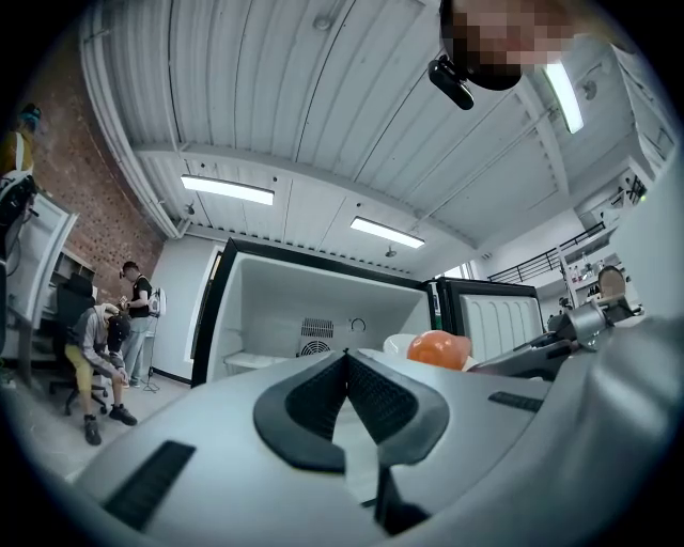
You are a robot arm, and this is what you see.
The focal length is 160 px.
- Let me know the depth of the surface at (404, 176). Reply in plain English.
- It's about 5.5 feet away.
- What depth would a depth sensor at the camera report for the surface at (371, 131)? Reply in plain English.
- Estimated at 4.0 feet.
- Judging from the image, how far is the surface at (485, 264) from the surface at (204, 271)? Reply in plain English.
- They're about 28.4 feet apart.
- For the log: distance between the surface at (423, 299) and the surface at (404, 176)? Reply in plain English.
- They're about 6.1 feet apart.
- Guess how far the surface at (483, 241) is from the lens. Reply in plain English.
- Around 8.1 feet.
